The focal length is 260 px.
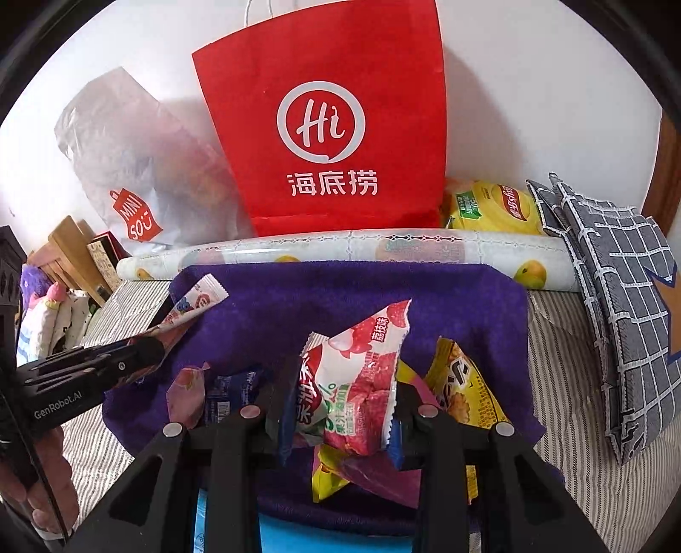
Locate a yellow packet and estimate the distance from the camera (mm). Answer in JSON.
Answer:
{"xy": [493, 203], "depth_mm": 263}

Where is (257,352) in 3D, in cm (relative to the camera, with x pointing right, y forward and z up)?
(-7.1, 22.4, -5.1)

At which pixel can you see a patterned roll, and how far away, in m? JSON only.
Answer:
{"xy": [382, 249], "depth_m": 0.234}

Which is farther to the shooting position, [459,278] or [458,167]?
[458,167]

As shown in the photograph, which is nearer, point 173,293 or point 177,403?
point 177,403

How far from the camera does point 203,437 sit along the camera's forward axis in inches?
2.65

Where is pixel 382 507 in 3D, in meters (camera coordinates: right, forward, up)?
(0.029, 0.123, -0.134)

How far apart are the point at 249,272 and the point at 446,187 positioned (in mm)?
255

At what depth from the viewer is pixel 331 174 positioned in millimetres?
239

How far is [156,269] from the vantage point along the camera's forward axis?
30.4 centimetres

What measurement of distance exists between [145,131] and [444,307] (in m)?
0.38

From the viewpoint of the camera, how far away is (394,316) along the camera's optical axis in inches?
3.92

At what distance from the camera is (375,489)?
3.52 inches

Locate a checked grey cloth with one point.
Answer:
(617, 297)

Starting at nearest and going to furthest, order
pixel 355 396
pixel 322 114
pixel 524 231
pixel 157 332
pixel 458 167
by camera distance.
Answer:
pixel 355 396 < pixel 157 332 < pixel 322 114 < pixel 524 231 < pixel 458 167

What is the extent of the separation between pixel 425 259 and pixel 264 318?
16.1 cm

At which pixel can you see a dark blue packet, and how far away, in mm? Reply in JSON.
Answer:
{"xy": [230, 391], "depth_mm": 179}

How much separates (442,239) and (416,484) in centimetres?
20.1

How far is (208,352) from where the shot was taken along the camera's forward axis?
9.05 inches

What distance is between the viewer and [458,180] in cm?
29.5

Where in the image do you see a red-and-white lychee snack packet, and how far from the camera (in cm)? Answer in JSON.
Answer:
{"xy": [361, 366], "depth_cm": 9.4}

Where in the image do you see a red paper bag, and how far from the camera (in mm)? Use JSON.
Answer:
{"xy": [323, 127], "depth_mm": 203}

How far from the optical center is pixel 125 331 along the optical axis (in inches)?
10.88
